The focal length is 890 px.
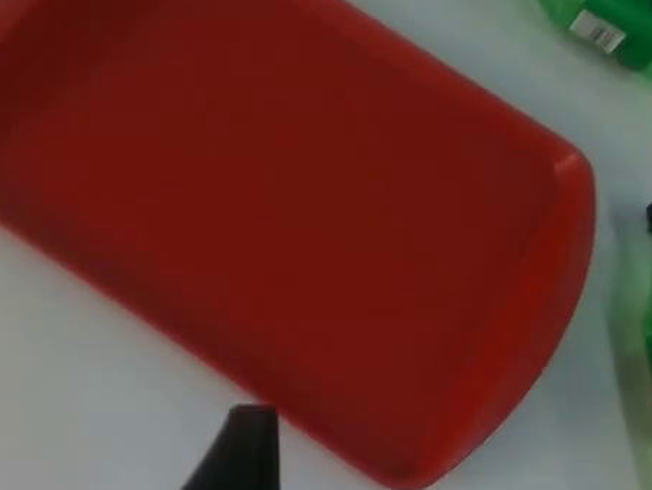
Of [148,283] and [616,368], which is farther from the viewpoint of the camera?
[616,368]

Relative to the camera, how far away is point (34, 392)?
0.461 meters

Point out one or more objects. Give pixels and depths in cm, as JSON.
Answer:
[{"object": "tray", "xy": [257, 176], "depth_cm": 53.6}]

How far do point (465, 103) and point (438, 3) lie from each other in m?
0.087

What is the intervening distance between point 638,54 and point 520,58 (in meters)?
0.076

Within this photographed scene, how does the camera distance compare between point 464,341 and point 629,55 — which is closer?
point 464,341

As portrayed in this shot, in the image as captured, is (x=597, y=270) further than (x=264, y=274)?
Yes

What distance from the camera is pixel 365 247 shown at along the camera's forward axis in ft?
1.749

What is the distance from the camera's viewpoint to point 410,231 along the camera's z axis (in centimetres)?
54.4

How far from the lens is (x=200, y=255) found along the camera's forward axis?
0.508 m

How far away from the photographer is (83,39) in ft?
1.794

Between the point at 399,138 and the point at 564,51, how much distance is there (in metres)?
0.152

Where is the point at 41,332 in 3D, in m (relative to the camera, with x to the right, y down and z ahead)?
(-0.152, 0.047, 0.474)

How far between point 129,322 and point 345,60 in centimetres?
22.5

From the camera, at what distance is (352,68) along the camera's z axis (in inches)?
22.87

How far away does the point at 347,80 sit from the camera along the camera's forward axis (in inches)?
22.70

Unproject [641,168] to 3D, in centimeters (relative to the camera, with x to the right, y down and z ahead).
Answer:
(21.1, -5.1, 60.3)

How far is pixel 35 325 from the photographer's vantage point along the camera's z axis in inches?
18.68
